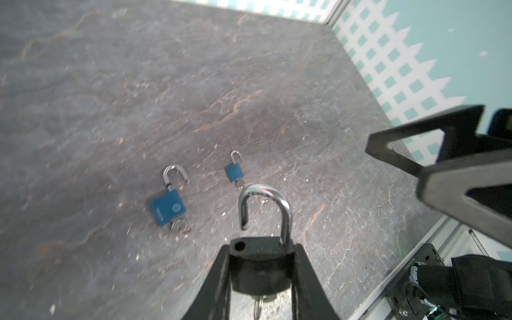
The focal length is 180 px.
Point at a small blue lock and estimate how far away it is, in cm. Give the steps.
Pixel: (235, 175)
Endpoints: (233, 150), (235, 181)
Span in pixels = √((235 − 233)² + (181 − 150)²) = 31 px
Real span ≈ 5.8 cm
Distance = focal length × real span ÷ span in pixels = 180 × 5.8 ÷ 31 = 33.7 cm
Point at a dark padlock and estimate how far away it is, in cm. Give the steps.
Pixel: (260, 256)
Endpoints: (239, 238), (293, 243)
Span in pixels = √((293 − 239)² + (243 − 238)²) = 54 px
Real span ≈ 2.7 cm
Distance = focal length × real span ÷ span in pixels = 180 × 2.7 ÷ 54 = 9.0 cm
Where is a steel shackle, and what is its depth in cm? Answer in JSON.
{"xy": [260, 189], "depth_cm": 8.7}
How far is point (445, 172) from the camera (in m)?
0.078
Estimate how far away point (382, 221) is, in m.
0.402
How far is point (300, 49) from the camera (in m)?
0.555
